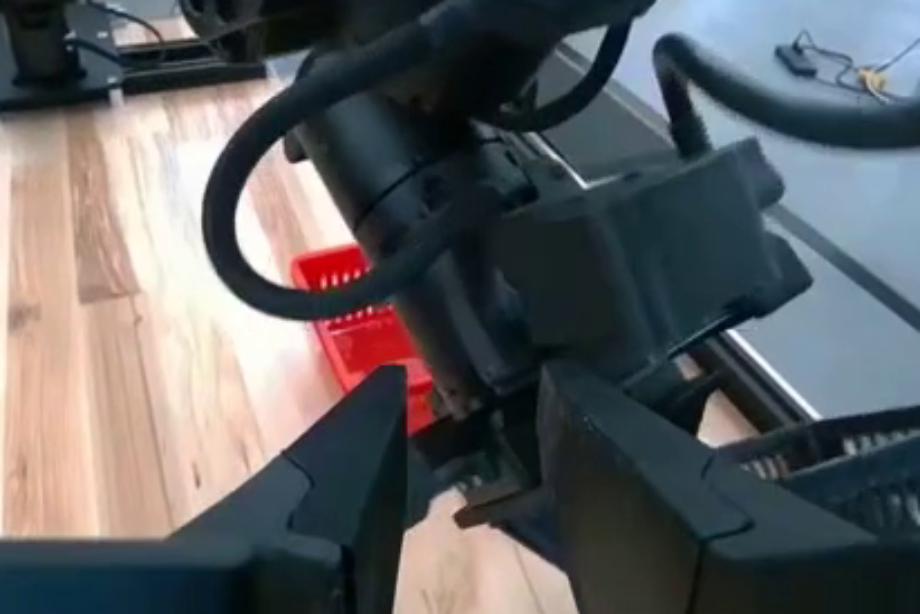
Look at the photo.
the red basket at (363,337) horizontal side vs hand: Left
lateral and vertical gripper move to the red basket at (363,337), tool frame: 3.9 cm left, then 14.1 cm down
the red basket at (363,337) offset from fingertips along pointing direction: 31.9 cm
